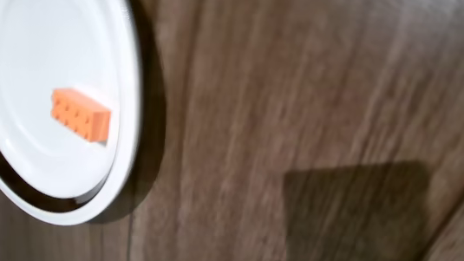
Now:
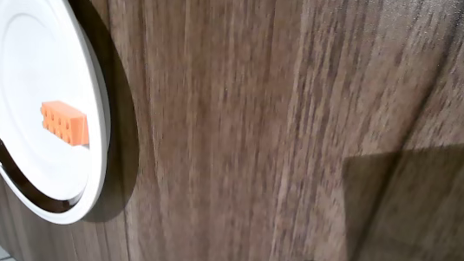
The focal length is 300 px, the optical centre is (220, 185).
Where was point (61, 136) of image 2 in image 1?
[75, 130]
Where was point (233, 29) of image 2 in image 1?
[308, 47]
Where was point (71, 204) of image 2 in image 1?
[75, 204]
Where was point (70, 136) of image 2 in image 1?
[89, 131]
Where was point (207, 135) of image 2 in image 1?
[253, 149]
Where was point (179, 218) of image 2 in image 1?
[200, 229]
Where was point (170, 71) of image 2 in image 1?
[221, 77]
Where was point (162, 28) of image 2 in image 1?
[220, 31]
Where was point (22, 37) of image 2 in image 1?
[37, 13]
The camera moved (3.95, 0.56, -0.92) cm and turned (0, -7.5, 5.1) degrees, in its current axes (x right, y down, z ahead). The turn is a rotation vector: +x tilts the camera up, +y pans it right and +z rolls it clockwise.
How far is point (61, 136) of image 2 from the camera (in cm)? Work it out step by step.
Match in image 1: (75, 130)
Lens distortion: small
Corrected for the turn = (75, 130) rotated by (0, 7.5, -5.1) degrees = (117, 144)
Disparity in x = 117 - 61 = 56 px
Pixels from centre = 117 - 220 = -103 px
Depth = (focal length · move right - pixels from centre · move ahead) / disparity = (300 · 3.95 - (-103) · (-0.92)) / 56 = (1185 - 94.76) / 56 = 1090.24 / 56 = 19.5 cm
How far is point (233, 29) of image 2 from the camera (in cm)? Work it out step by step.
Match in image 1: (308, 47)
Lens distortion: small
Corrected for the turn = (308, 47) rotated by (0, 7.5, -5.1) degrees = (339, 31)
Disparity in x = 339 - 233 = 106 px
Pixels from centre = 339 - 220 = 119 px
Depth = (focal length · move right - pixels from centre · move ahead) / disparity = (300 · 3.95 - 119 · (-0.92)) / 106 = (1185 - (-109.48)) / 106 = 1294.48 / 106 = 12.2 cm
